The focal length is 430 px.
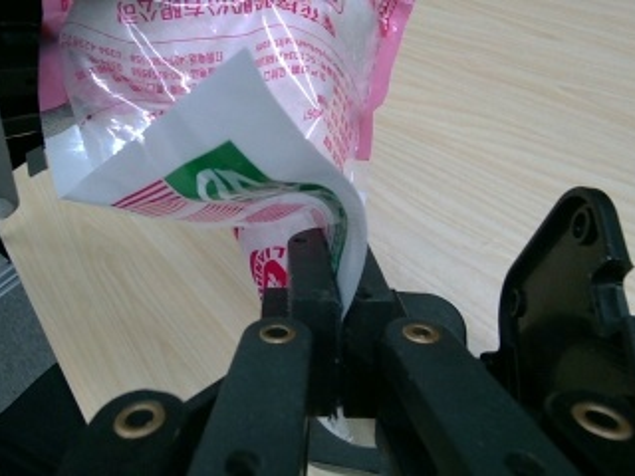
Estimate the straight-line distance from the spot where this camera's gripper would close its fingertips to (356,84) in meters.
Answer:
0.082

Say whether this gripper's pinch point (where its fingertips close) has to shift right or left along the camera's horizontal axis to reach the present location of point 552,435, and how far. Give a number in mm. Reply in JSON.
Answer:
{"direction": "right", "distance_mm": 29}

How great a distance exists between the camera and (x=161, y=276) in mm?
328

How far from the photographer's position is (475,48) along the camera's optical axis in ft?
1.347

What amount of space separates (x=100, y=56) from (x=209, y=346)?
0.646ft

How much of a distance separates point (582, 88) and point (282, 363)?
1.271 feet

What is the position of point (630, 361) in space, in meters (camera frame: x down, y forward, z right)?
(0.020, 0.074, 0.051)

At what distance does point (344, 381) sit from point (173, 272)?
0.899 ft

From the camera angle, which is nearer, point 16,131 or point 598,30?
point 16,131

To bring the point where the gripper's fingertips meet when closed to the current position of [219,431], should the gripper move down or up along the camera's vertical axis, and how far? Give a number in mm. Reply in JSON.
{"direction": "down", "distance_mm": 17}

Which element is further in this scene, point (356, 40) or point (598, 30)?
point (598, 30)

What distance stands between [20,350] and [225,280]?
3.396ft

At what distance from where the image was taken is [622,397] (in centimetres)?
7.5

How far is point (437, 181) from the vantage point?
13.00 inches

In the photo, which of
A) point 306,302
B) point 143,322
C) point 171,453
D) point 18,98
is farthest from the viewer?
point 143,322

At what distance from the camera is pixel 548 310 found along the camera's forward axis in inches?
4.36

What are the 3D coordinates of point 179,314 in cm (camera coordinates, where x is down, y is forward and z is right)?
(5.5, 30.6, -10.0)

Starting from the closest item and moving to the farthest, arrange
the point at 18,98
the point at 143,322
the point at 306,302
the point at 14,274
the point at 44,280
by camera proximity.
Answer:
the point at 306,302
the point at 18,98
the point at 143,322
the point at 44,280
the point at 14,274

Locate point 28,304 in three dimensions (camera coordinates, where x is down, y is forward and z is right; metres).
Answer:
(0.182, 1.120, -0.791)

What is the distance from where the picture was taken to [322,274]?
0.088m

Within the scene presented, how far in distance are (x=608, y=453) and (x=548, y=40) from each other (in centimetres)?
43.4

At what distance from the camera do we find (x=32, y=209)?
1.329 ft

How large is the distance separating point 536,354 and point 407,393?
0.232 feet

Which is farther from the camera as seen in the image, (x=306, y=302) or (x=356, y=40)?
(x=356, y=40)

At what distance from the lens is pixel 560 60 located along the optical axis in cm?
37.9

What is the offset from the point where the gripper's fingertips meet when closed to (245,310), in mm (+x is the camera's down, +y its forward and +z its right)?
(44, 184, -51)

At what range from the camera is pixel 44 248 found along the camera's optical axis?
0.371 meters
